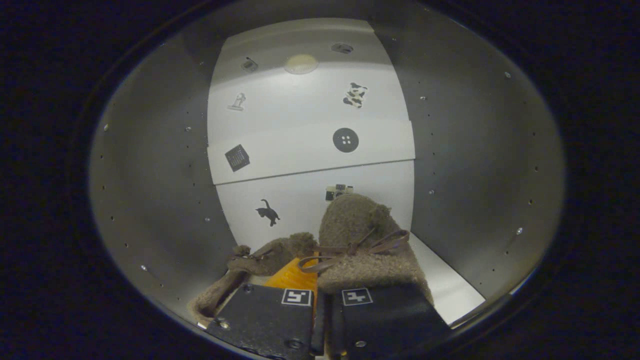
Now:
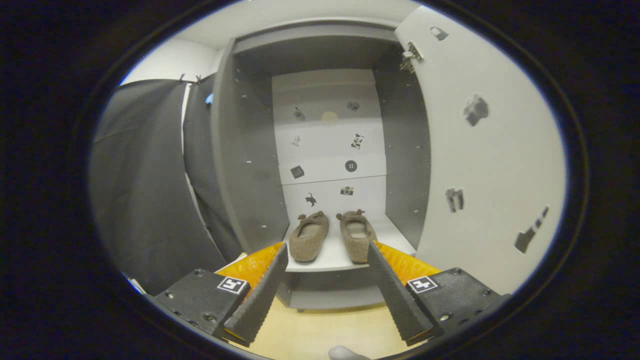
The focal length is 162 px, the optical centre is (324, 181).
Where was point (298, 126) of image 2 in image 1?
[245, 79]
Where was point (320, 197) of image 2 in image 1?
[285, 207]
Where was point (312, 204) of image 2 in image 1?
[271, 221]
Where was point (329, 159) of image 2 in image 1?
[301, 129]
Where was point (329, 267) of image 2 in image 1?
out of view
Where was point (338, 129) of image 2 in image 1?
[317, 76]
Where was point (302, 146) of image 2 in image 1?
[249, 109]
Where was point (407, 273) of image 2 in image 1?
moved
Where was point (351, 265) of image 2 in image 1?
out of view
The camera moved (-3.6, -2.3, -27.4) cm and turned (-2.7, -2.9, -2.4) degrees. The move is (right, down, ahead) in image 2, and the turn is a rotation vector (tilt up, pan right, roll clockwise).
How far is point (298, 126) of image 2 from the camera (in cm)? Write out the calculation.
Match in image 1: (245, 79)
Lens distortion: too large to triangulate
Depth ≈ 46.9 cm
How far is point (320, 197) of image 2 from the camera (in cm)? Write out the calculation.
Match in image 1: (285, 207)
Lens distortion: small
Without the rotation = (285, 207) rotated by (2.7, 2.9, 2.4) degrees = (293, 198)
Parallax in x = 293 - 320 = -27 px
Pixels from centre = 293 - 324 = -31 px
Depth = (focal length * move right - pixels from centre * move ahead) / parallax = (162 * (-3.6) - (-31) * (-27.4)) / (-27) = (-583.2 - 849.4) / (-27) = -1432.6 / (-27) = 53.1 cm
